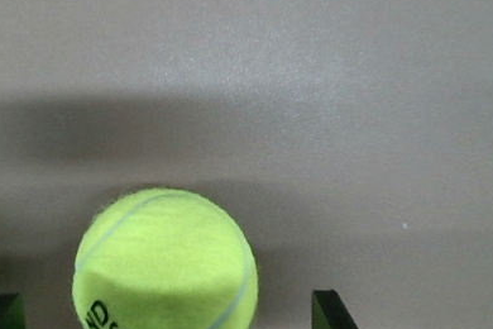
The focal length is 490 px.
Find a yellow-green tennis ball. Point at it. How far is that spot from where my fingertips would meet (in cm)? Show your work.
Where the fingertips would meet: at (169, 303), depth ≈ 16.4 cm
Yellow-green tennis ball: at (166, 273), depth ≈ 16.1 cm
Ahead = object depth − fingertip depth = 16.1 − 16.4 = -0.3 cm
Right of the fingertips ≈ -0.1 cm
Down from the fingertips ≈ -1.1 cm
Total distance = √(ahead² + right² + down²) = √((-0.3)² + (-0.1)² + (-1.1)²) = 1.1 cm
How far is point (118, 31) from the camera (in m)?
0.211
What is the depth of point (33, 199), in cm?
21.2
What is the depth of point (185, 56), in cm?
21.2
